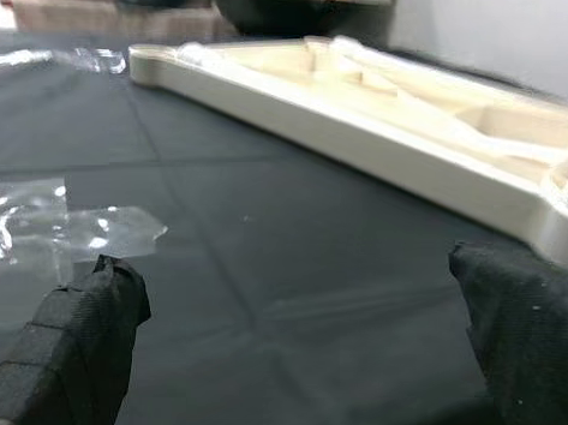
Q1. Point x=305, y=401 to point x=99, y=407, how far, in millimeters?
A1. 136 mm.

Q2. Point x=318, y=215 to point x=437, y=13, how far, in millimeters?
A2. 836 mm.

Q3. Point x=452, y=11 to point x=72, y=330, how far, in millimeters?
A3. 1073 mm.

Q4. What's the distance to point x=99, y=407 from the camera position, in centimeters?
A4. 7.9 cm.

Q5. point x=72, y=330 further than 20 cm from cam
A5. No.

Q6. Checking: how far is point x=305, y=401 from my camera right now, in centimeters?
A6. 20.1 cm.

